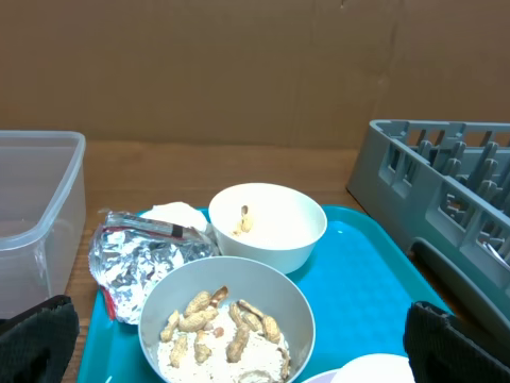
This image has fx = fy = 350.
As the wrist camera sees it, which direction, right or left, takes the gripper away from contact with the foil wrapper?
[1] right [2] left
1
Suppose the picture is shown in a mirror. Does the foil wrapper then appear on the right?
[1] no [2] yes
2
